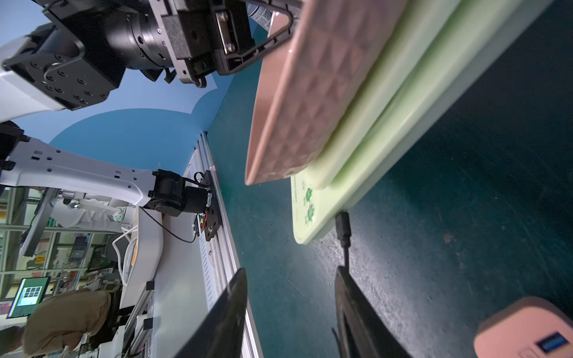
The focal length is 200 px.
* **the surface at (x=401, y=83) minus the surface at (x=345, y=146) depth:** -2 cm
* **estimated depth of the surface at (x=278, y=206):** 34 cm
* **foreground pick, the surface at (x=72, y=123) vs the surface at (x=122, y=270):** the surface at (x=72, y=123)
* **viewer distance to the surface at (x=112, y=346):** 77 cm
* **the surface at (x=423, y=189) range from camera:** 19 cm
